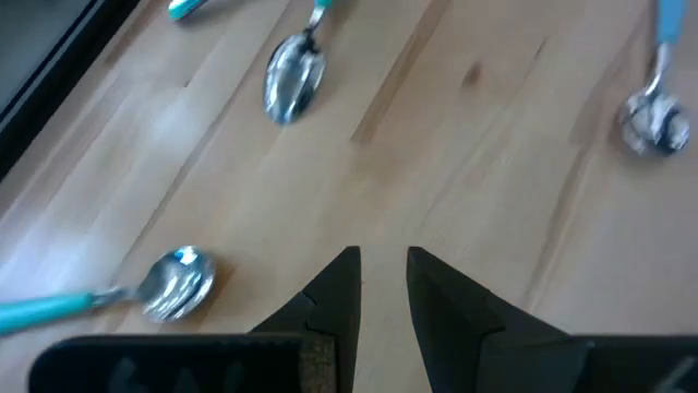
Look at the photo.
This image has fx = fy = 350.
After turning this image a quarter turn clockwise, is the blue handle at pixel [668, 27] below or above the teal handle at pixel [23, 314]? Below
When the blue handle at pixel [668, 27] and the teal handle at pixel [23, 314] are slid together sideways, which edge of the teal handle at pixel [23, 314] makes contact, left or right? Right
